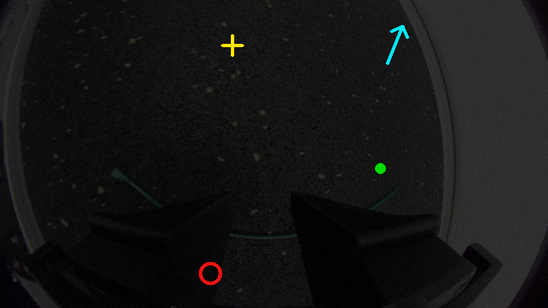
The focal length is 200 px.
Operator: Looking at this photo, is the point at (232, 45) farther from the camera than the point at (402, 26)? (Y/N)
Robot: N
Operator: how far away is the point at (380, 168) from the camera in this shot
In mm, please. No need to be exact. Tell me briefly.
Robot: 186 millimetres or so.
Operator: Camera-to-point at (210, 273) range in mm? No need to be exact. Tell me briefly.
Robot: The point at (210, 273) sits about 72 millimetres away.
